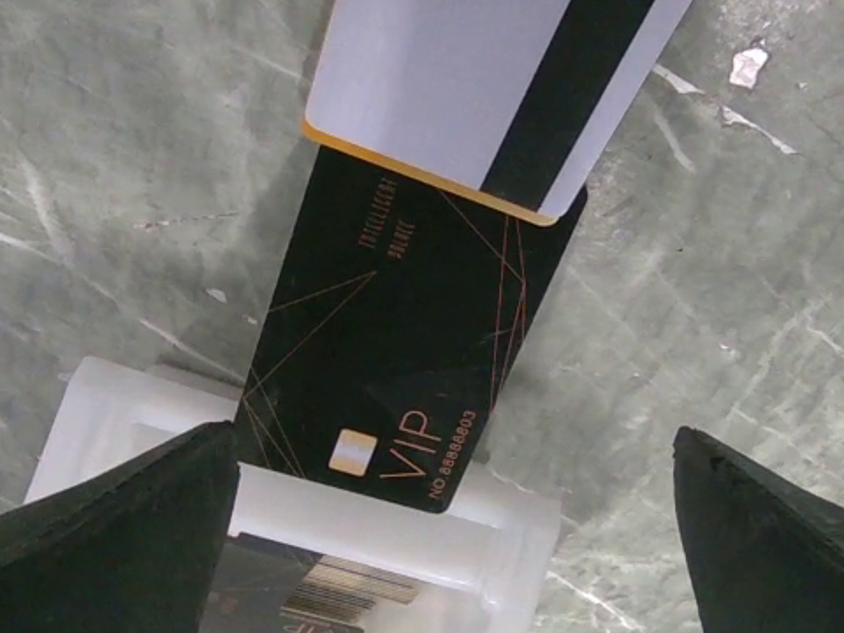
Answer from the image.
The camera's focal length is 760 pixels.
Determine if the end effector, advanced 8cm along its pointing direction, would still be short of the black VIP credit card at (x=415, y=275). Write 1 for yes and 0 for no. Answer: 0
